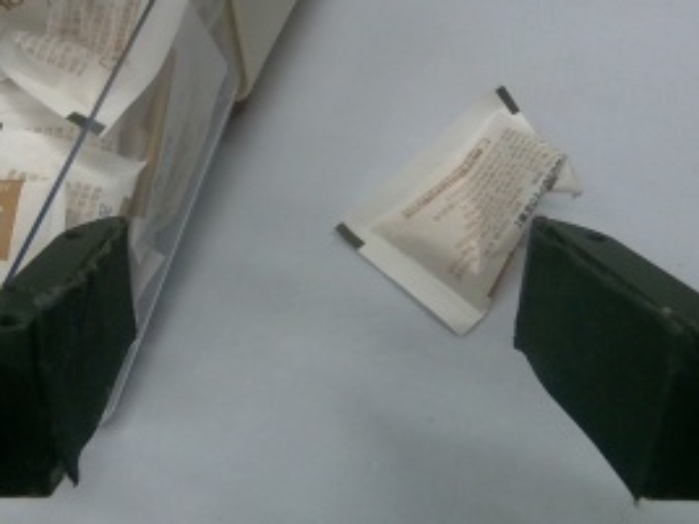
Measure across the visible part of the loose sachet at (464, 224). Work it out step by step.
True size ≈ 5.3 cm
Endpoints: (397, 283), (551, 149)
Apparent size = √((551 − 397)² + (283 − 149)²) = 204 px
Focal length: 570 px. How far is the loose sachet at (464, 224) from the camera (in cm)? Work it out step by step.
Distance = focal length × true size ÷ apparent size = 570 × 5.3 ÷ 204 = 14.8 cm
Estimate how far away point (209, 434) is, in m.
0.138
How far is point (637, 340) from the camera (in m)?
0.070
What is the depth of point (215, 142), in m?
0.174
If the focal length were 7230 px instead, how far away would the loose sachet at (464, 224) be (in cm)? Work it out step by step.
Distance = focal length × true size ÷ apparent size = 7230 × 5.3 ÷ 204 = 187.8 cm
